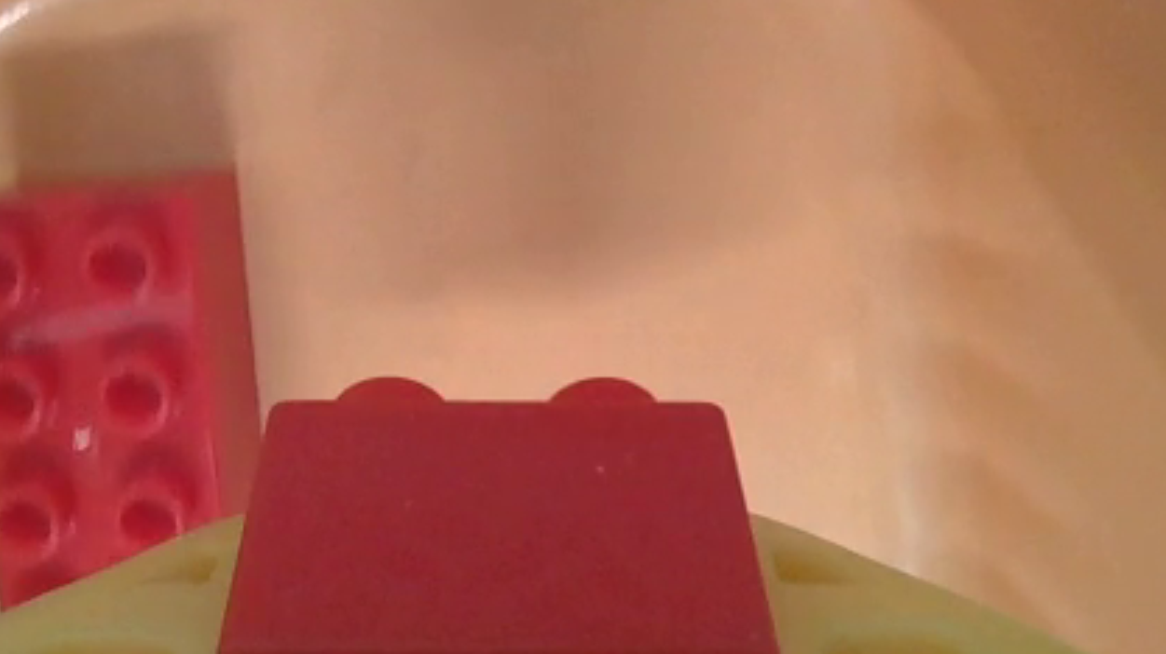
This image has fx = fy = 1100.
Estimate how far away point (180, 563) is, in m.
0.079
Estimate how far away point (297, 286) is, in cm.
15.2
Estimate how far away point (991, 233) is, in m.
0.138
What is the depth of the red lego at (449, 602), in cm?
5.9
